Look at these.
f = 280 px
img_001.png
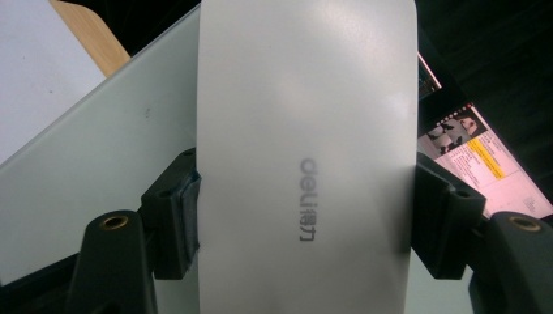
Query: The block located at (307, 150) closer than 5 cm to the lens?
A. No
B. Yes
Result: A.
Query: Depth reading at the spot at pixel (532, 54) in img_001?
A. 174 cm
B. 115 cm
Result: B.
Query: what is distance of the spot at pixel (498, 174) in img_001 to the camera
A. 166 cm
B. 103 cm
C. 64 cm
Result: B.
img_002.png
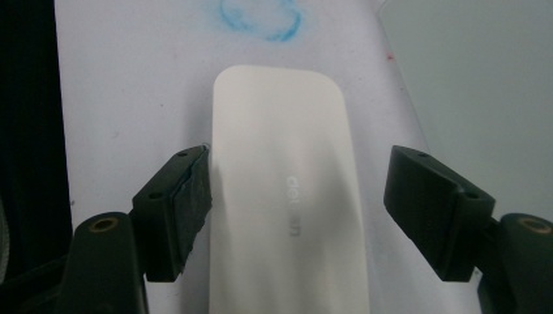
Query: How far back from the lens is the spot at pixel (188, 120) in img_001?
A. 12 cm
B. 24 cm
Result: A.
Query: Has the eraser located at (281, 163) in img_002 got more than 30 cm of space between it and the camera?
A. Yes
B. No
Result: B.
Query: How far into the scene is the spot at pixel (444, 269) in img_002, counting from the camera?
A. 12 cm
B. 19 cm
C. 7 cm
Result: C.
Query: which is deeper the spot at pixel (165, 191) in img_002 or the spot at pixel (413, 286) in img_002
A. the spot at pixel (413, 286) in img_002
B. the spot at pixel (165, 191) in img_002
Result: A.
